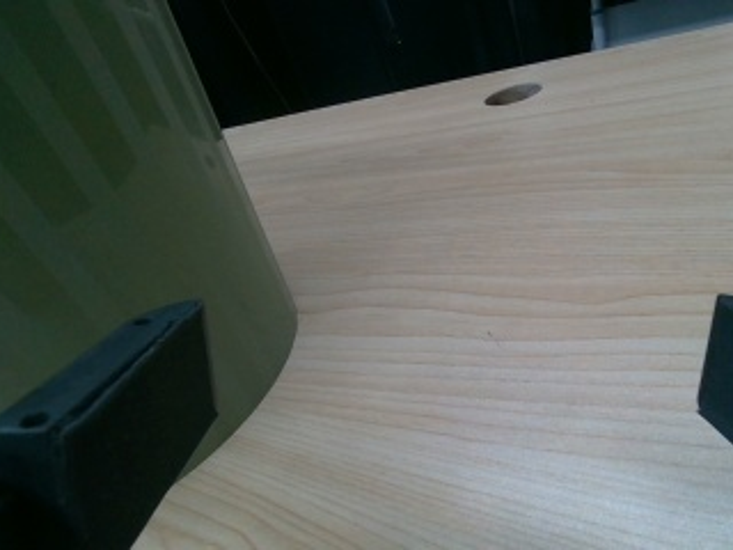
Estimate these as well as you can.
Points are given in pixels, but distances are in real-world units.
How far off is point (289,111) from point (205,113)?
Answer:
63.1 inches
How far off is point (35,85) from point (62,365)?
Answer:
3.0 inches
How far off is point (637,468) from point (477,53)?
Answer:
88.4 inches
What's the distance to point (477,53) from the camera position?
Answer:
82.5 inches
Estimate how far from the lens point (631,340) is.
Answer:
6.3 inches
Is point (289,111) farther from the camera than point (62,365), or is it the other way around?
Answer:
point (289,111)
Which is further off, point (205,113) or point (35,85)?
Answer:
point (205,113)
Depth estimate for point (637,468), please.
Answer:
5.0 inches
